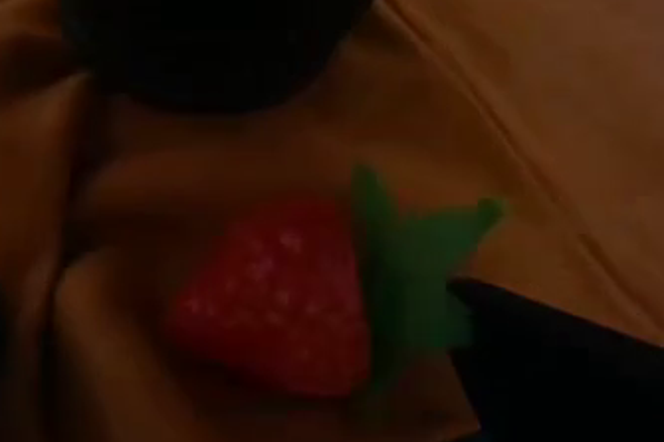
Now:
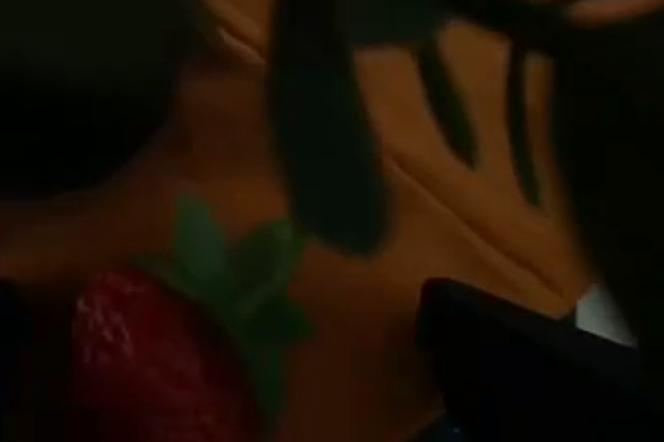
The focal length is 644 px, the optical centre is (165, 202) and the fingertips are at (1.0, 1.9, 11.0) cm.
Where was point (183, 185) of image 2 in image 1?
[328, 140]
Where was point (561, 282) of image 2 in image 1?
out of view
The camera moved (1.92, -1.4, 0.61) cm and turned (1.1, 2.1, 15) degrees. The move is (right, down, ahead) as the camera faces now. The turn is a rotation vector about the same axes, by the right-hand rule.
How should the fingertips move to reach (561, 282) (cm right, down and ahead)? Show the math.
Match in image 1: out of view, so can't triangulate
Depth by eye ≈ 12.2 cm
Right of the camera = (x − centre x) × depth ÷ focal length = (561 − 165) × 12.2 ÷ 644 = 7.5 cm
Down from the camera = (y − centre y) × depth ÷ focal length = (282 − 202) × 12.2 ÷ 644 = 1.5 cm
From the fingertips = (right, down, depth) − fingertips = (7.5, 1.5, 12.2) − (1.0, 1.9, 11.0) = (6.5, -0.4, 1.2) cm
Is that point where the fingertips would close? no
